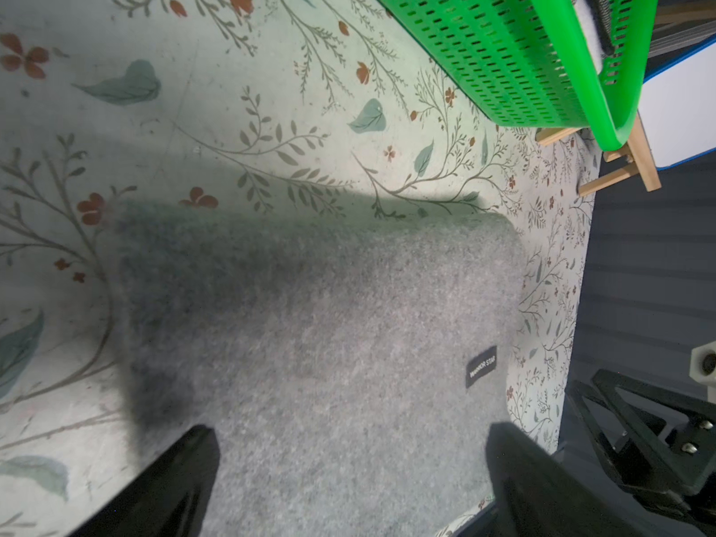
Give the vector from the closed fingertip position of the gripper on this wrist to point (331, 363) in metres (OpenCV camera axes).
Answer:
(-0.011, -0.006, 0.054)

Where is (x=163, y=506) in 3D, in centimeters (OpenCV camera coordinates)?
(-4.6, 5.2, 6.9)

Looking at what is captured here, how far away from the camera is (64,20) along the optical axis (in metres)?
0.10

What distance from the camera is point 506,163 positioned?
32.4 cm

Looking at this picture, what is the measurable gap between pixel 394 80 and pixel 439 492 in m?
0.28

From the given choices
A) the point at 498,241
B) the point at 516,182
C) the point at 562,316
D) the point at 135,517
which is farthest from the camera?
the point at 562,316

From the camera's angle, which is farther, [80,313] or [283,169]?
[283,169]

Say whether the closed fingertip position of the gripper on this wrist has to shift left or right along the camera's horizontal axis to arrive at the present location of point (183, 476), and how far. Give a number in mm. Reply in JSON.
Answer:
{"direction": "left", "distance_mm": 43}

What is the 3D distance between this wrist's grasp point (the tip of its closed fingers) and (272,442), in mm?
60

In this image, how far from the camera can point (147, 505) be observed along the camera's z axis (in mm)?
65

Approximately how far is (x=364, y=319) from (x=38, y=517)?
0.15 metres

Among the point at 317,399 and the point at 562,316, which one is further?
the point at 562,316

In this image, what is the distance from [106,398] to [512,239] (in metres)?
0.28

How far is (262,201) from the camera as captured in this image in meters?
0.16

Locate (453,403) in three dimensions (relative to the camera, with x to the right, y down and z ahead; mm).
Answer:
(70, 93, 225)

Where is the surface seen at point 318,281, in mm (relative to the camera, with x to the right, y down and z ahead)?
(-19, 6, 145)

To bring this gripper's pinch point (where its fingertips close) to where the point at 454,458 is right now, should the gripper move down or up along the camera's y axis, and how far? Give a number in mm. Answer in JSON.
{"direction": "down", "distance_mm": 89}

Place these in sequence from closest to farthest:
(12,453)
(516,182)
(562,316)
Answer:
1. (12,453)
2. (516,182)
3. (562,316)

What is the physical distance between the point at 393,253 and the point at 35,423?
0.542 ft

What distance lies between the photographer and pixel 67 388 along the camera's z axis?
11.3cm

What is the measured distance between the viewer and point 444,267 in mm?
199

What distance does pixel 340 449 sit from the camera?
0.517ft

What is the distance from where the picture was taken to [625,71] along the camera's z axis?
255mm

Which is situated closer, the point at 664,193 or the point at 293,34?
the point at 293,34

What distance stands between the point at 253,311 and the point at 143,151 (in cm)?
7.6

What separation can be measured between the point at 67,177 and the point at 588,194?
59.5 cm

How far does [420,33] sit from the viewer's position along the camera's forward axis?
197mm
